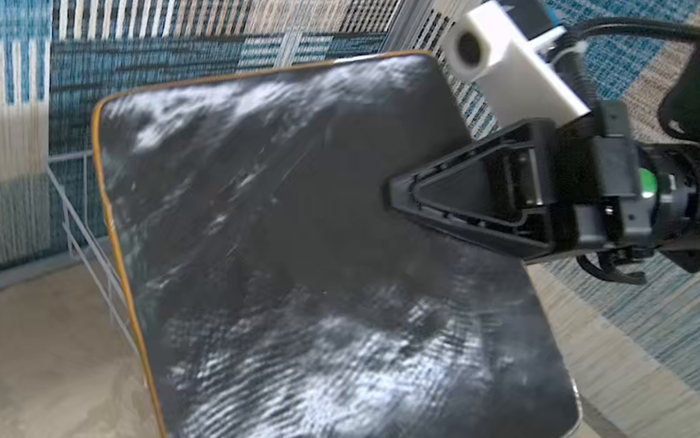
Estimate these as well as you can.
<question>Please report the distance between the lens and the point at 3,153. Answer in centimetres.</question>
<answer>around 40.9 cm</answer>
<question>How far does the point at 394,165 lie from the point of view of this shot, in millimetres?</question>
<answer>around 263 mm</answer>
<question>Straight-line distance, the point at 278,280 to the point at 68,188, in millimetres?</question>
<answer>around 414 mm</answer>
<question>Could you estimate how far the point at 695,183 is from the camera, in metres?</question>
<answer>around 0.295 m</answer>
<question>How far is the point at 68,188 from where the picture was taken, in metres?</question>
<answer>around 0.493 m</answer>
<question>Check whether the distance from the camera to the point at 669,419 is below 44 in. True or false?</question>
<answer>true</answer>
